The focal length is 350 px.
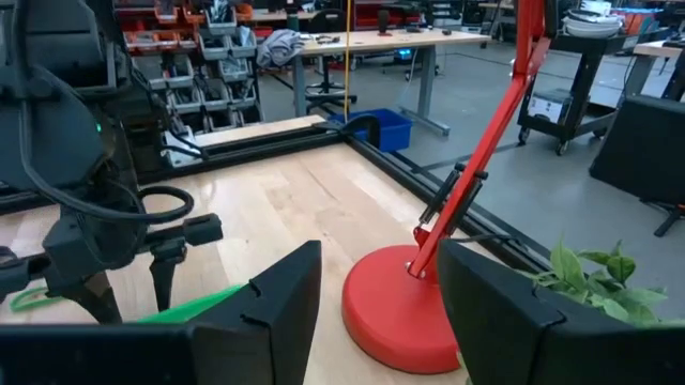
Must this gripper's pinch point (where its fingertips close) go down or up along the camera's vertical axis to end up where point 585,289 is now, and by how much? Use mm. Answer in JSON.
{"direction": "down", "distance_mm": 31}

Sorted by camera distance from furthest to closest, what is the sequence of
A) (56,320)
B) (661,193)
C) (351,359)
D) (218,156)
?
(661,193) > (218,156) > (56,320) > (351,359)

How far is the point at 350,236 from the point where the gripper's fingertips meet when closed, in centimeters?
35.2

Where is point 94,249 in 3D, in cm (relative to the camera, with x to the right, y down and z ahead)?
(-17.6, 4.0, 24.1)

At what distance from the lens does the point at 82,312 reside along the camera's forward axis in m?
0.351

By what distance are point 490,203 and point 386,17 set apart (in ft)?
5.690

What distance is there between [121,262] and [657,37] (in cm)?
314.6

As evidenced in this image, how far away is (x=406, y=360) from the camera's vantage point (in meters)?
0.297

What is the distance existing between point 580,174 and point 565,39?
928mm

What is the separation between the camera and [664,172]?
191.7 centimetres

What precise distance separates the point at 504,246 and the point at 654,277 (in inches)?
64.75

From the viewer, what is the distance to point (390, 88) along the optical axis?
384.0cm

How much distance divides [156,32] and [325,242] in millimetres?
2047

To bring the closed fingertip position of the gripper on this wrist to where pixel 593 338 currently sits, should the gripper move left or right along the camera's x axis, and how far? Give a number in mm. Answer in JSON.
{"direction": "right", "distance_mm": 24}

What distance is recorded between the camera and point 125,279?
1.281 ft

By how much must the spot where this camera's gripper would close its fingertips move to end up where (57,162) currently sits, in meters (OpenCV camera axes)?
(-0.187, -0.038, 0.102)

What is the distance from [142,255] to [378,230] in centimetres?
30.1

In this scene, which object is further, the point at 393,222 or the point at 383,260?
the point at 393,222

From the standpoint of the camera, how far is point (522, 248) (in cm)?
41.4

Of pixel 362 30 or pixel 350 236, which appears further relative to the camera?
pixel 362 30

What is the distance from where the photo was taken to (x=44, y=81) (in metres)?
0.207

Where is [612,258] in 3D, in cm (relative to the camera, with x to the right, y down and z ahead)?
(16.4, 3.9, 20.8)

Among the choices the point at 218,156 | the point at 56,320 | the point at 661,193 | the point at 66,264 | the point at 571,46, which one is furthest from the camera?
the point at 571,46

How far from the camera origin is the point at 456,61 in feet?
16.999

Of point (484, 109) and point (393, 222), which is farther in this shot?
point (484, 109)

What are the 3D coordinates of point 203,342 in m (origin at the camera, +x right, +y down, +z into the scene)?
(-0.015, 0.016, 0.037)

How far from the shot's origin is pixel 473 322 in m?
0.081
